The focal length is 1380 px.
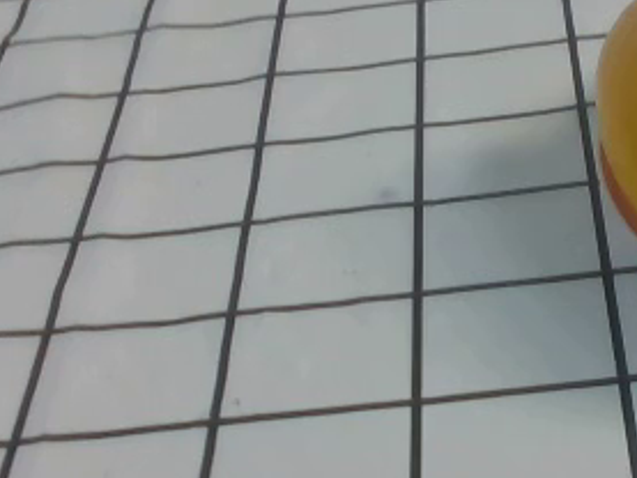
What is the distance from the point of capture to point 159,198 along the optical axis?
411 mm

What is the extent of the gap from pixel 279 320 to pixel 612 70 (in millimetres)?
103

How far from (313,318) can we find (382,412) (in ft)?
0.14

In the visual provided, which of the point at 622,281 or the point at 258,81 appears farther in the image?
the point at 258,81

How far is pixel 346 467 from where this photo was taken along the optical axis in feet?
1.01

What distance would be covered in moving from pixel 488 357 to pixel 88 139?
173 millimetres

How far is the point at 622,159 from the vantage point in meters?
0.32

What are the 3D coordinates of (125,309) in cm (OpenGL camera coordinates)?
(-5.0, -1.9, -37.1)

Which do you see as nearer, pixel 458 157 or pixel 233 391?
pixel 233 391

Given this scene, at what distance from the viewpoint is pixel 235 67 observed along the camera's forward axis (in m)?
0.47

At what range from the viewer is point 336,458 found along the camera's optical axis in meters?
0.31

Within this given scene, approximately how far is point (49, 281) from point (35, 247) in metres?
0.02

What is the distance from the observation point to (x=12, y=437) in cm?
33.9

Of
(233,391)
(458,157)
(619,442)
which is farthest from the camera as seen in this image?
(458,157)

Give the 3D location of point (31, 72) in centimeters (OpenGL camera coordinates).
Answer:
(-9.5, 5.5, -48.9)

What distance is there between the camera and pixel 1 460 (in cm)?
33.3

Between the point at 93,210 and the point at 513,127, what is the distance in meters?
0.12

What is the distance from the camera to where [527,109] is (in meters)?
0.41

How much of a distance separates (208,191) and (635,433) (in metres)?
0.16

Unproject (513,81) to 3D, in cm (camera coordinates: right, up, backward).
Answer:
(5.9, 4.8, -42.5)

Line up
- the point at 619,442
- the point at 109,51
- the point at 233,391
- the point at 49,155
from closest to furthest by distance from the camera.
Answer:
the point at 619,442 < the point at 233,391 < the point at 49,155 < the point at 109,51

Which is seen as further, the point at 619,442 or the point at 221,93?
the point at 221,93

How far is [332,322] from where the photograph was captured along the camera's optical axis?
1.145 feet
